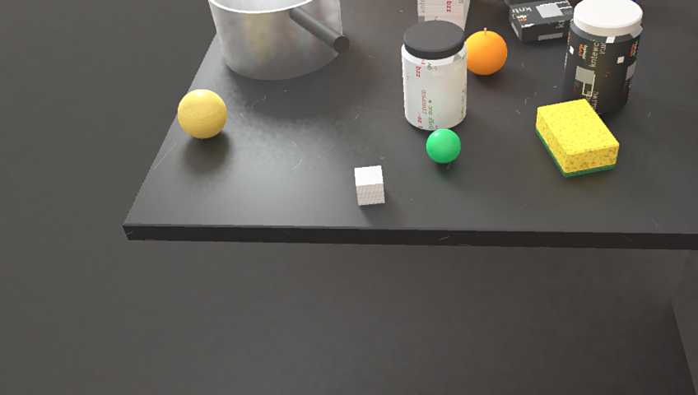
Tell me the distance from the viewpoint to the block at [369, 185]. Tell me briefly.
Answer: In this image, the depth of the block at [369, 185] is roughly 84.4 centimeters.
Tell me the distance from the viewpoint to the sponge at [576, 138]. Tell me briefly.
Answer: In this image, the depth of the sponge at [576, 138] is roughly 85.8 centimeters.
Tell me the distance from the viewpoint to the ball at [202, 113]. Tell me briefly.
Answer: In this image, the depth of the ball at [202, 113] is roughly 94.8 centimeters.
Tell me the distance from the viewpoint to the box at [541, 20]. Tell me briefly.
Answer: In this image, the depth of the box at [541, 20] is roughly 108.7 centimeters.
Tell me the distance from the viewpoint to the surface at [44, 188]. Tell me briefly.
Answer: In this image, the depth of the surface at [44, 188] is roughly 236.7 centimeters.
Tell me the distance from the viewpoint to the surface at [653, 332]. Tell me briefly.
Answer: In this image, the depth of the surface at [653, 332] is roughly 172.6 centimeters.
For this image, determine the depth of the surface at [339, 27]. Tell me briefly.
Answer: The z-distance from the camera to the surface at [339, 27] is 111.3 centimeters.
